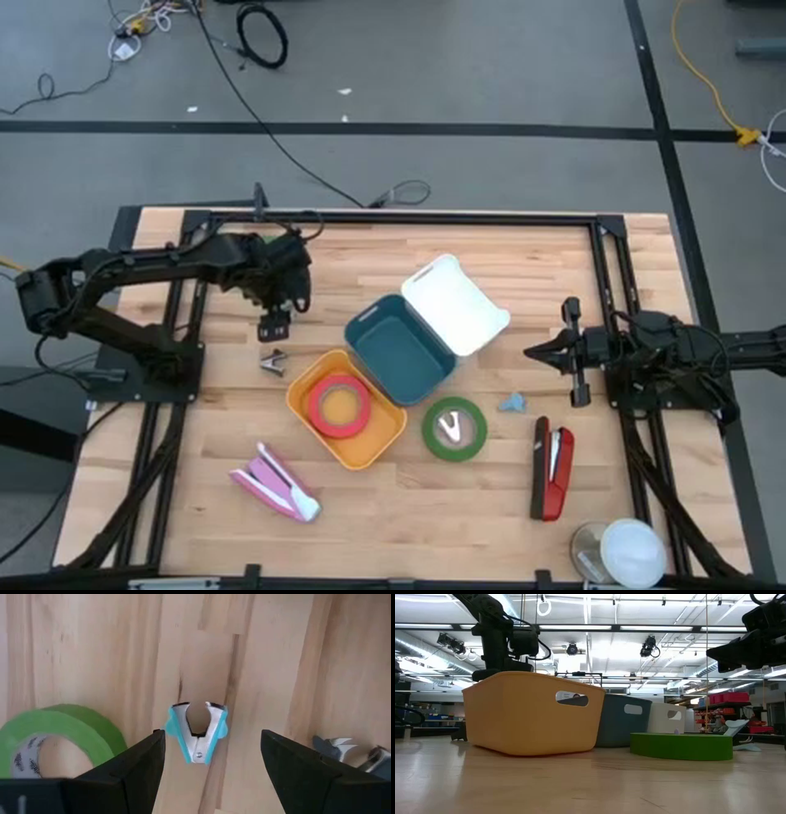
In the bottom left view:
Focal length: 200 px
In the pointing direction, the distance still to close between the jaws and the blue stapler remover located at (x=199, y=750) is 0.04 m.
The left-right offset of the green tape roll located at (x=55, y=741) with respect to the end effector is 0.15 m left.
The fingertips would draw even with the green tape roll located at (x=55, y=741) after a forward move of 0.07 m.
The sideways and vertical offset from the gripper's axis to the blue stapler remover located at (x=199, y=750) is 0.01 m left and 0.03 m down.
